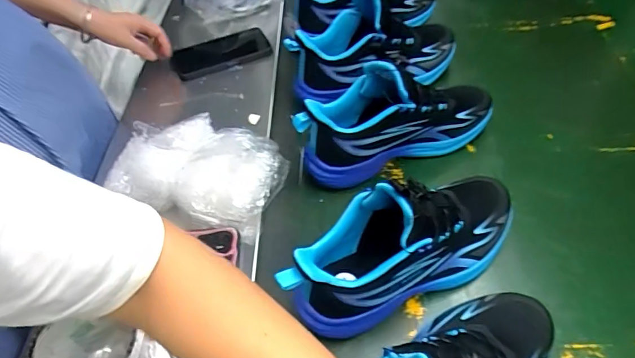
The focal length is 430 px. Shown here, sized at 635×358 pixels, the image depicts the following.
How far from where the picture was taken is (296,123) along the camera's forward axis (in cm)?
52.5

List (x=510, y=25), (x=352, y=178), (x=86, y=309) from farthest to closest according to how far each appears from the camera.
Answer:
(x=510, y=25) > (x=352, y=178) > (x=86, y=309)

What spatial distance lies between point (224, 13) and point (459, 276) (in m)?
0.672

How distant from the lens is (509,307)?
426 mm

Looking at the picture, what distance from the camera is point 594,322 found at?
471mm

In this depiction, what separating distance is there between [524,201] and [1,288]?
55.5 centimetres

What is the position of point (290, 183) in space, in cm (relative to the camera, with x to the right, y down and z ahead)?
(-3.7, 0.6, 59.9)

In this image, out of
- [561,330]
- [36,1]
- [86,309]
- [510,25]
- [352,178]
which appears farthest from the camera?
[510,25]

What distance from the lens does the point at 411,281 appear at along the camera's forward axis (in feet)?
1.444

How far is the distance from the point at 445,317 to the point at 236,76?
1.684 ft

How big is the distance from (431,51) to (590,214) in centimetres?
33.3

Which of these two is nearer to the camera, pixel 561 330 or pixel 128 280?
pixel 128 280

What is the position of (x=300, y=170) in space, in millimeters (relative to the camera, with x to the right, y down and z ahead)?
(-23, -12, 584)

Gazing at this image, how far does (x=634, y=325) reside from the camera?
0.463 metres

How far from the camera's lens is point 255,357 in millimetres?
251

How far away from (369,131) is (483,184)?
0.493ft

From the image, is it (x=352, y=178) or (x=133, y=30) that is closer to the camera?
(x=352, y=178)

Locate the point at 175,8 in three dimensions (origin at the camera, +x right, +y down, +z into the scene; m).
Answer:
(-0.285, -0.342, 0.871)

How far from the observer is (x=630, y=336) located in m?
0.455

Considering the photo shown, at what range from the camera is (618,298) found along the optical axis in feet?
1.586

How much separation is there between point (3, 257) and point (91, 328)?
0.696 ft

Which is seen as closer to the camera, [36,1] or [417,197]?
[417,197]

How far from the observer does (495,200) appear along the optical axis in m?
0.512
